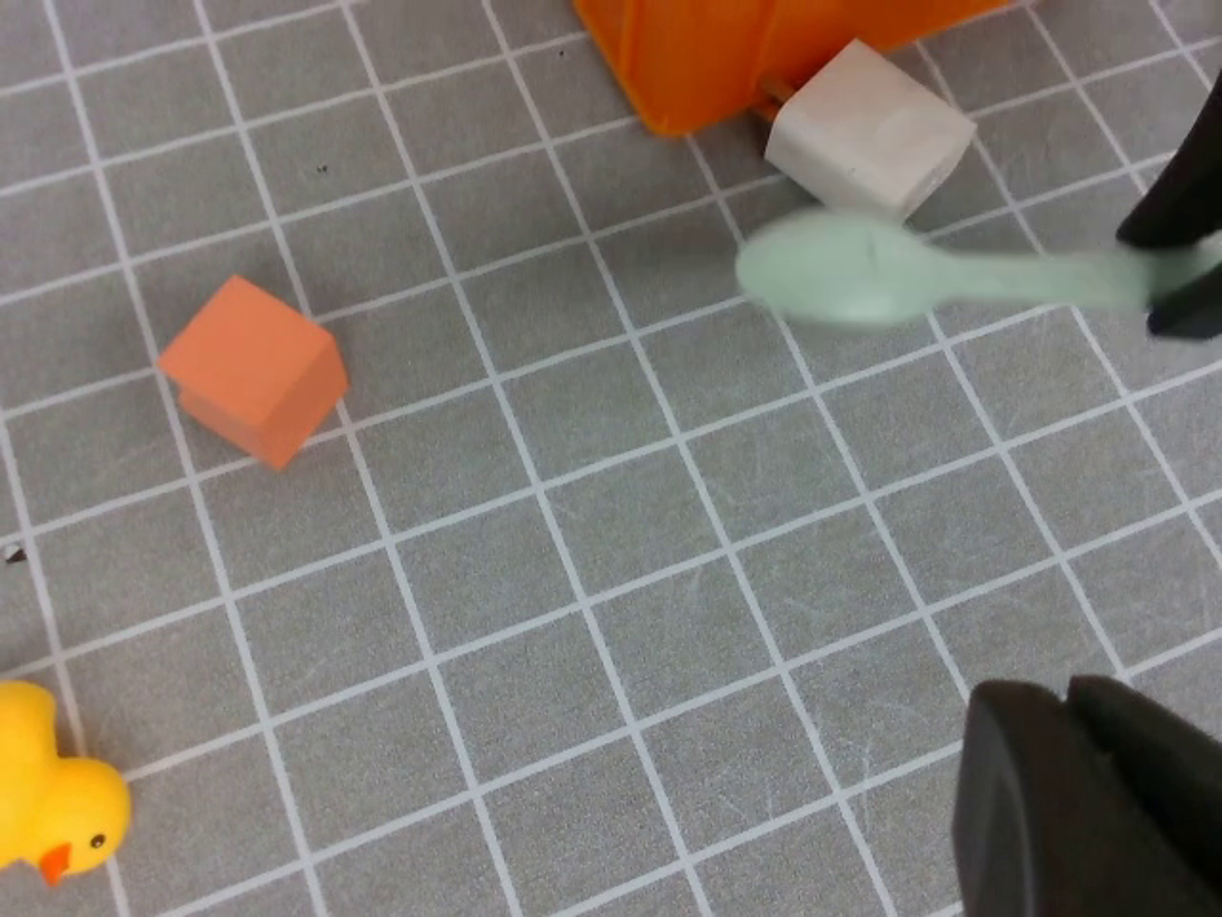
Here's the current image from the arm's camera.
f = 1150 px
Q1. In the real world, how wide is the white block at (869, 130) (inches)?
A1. Around 2.4in across.

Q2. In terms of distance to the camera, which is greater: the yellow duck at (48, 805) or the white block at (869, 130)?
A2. Looks like the white block.

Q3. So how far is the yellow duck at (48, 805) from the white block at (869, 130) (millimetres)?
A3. Straight line: 332mm.

